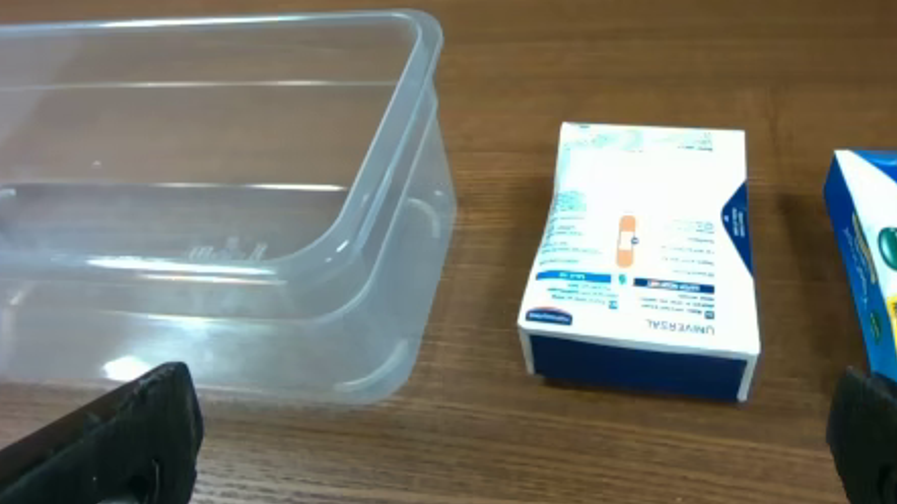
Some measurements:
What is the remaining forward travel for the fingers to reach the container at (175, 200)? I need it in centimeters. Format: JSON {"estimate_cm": 23.5}
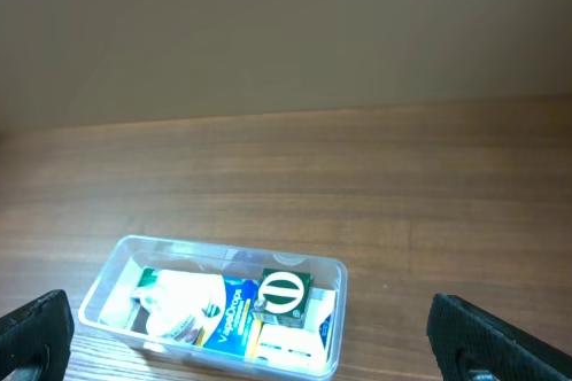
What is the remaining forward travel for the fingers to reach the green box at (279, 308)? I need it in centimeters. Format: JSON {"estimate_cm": 26.1}
